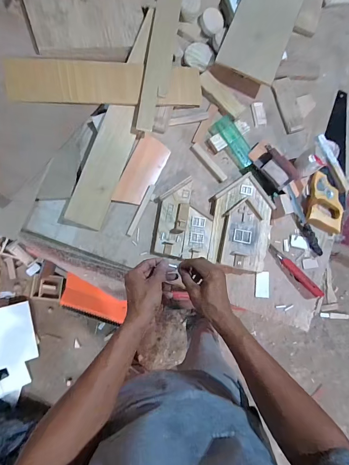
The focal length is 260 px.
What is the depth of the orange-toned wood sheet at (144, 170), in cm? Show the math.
Opposite edges: (157, 139), (125, 203)
Real span ≈ 17.9 cm
Apparent span = √((157 - 125)² + (203 - 139)²) = 72 px
Depth = focal length · real span / apparent span = 260 · 17.9 / 72 = 64.6 cm
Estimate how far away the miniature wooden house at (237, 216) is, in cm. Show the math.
Opposite edges: (249, 172), (236, 267)
Real span ≈ 23.9 cm
Apparent span = √((249 - 236)² + (267 - 172)²) = 96 px
Depth = focal length · real span / apparent span = 260 · 23.9 / 96 = 64.7 cm
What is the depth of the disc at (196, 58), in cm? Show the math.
Opposite edges: (183, 57), (213, 57)
Real span ≈ 8.3 cm
Apparent span = 213 - 183 = 30 px
Depth = focal length · real span / apparent span = 260 · 8.3 / 30 = 71.9 cm
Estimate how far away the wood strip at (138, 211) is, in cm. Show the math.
Opposite edges: (153, 184), (128, 236)
Real span ≈ 14.1 cm
Apparent span = √((153 - 128)² + (236 - 184)²) = 58 px
Depth = focal length · real span / apparent span = 260 · 14.1 / 58 = 63.2 cm
